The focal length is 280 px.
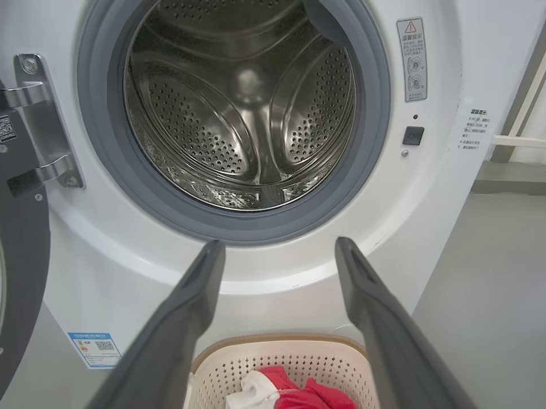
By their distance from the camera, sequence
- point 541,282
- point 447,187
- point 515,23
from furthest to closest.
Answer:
point 541,282, point 447,187, point 515,23

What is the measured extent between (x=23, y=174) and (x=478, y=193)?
160.1cm

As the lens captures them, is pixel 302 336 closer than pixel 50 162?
No

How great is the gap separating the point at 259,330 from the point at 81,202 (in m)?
0.351

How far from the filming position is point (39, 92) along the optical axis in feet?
0.941

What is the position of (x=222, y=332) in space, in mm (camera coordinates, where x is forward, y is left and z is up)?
(506, 94, -238)

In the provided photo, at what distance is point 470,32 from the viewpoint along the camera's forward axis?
0.252 meters

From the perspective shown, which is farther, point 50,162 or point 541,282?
point 541,282

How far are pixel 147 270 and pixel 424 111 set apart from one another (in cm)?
43.9

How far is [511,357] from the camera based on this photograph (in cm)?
63.2

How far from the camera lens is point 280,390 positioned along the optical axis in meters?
0.434

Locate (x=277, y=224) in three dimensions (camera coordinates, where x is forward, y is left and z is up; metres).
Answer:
(0.401, -0.008, -0.030)

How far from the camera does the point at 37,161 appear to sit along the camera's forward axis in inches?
11.35

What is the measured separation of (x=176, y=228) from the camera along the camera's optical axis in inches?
15.76

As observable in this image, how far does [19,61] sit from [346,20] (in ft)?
1.083

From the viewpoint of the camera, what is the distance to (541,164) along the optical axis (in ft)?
4.469

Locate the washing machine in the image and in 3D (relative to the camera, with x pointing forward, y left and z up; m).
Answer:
(277,267), at (0.436, -0.008, -0.102)

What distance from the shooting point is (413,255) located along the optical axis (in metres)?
0.385
